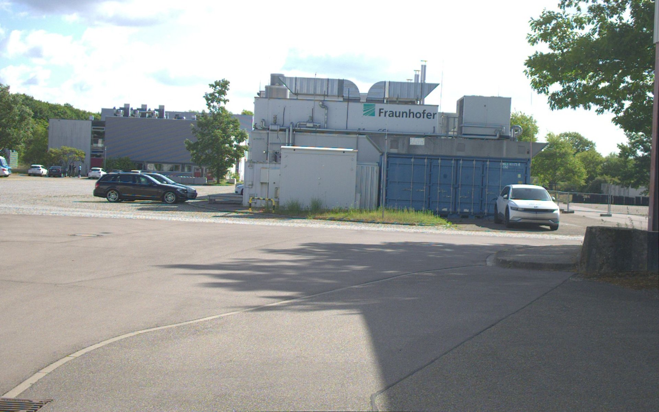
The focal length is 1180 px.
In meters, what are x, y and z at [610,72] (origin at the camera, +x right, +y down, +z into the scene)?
(7.16, -3.25, 29.77)

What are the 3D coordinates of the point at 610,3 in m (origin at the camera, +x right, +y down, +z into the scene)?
(7.63, -5.31, 31.71)

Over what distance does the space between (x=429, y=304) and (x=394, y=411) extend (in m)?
7.10

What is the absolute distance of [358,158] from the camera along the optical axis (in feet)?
157

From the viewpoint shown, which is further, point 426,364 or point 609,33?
point 609,33

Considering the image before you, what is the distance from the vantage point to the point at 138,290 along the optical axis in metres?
15.3

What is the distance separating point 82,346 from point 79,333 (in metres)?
0.65

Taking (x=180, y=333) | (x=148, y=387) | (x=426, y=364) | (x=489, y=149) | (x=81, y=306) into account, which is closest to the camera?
(x=148, y=387)

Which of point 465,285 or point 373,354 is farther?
point 465,285

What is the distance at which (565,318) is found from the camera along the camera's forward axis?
13379 mm

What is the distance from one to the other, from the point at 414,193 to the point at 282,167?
6.57 meters

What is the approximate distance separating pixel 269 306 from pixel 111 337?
138 inches

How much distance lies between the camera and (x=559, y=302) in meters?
15.2

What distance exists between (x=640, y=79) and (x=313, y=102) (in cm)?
2760

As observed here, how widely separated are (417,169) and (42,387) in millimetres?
40181

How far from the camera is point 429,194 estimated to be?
159 feet

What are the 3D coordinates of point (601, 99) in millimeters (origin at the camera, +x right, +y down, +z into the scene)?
(6610, -2455, 28351)

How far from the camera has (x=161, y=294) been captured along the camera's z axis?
14910mm

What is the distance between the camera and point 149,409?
806 centimetres

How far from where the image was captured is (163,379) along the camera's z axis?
9082 mm

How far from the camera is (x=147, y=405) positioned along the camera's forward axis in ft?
26.4

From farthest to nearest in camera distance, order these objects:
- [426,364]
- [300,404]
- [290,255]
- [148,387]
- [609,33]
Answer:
[609,33], [290,255], [426,364], [148,387], [300,404]

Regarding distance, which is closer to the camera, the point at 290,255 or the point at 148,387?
the point at 148,387
